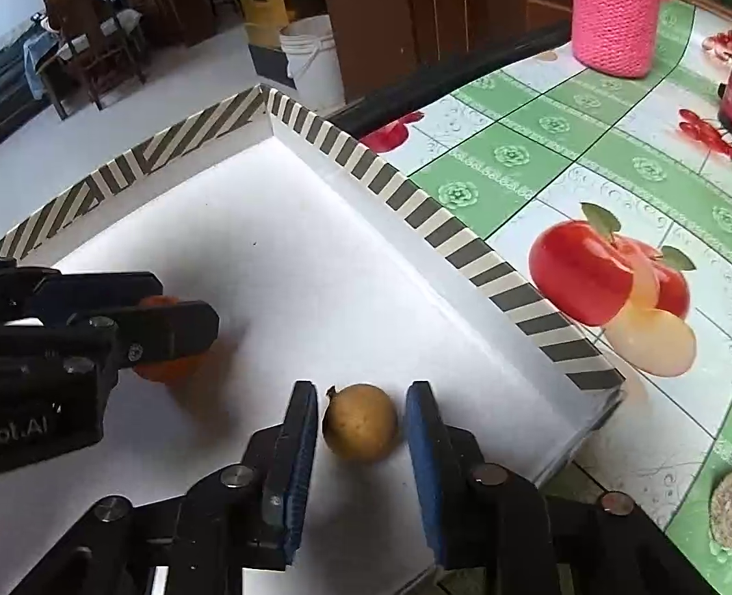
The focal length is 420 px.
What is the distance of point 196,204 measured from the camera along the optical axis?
0.206 meters

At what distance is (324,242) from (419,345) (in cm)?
6.4

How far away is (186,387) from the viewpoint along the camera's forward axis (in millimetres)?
150

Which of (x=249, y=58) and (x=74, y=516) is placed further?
(x=249, y=58)

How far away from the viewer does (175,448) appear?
0.136m

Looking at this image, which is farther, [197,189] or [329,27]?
[329,27]

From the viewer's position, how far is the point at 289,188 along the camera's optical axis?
0.677 ft

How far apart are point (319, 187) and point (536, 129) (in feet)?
0.475

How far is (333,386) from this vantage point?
0.474 feet

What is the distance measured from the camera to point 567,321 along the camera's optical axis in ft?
0.380

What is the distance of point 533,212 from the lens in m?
0.194

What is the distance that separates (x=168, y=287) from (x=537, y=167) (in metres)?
0.202

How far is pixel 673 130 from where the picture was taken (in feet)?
0.742

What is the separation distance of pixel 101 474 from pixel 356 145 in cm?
17.0

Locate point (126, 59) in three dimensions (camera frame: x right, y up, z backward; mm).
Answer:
(-1832, 1824, -2474)

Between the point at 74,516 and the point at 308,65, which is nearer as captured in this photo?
the point at 74,516

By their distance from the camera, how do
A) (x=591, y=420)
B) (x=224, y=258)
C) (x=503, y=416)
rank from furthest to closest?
(x=224, y=258), (x=503, y=416), (x=591, y=420)

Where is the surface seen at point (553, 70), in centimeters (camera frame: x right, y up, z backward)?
(15.5, 18.4, -28.4)

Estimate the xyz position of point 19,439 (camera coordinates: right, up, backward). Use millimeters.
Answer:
(-61, -26, -53)

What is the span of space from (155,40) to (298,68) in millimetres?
2401

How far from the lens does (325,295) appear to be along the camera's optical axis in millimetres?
169

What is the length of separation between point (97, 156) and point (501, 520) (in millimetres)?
2520

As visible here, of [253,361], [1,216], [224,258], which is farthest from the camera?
[1,216]
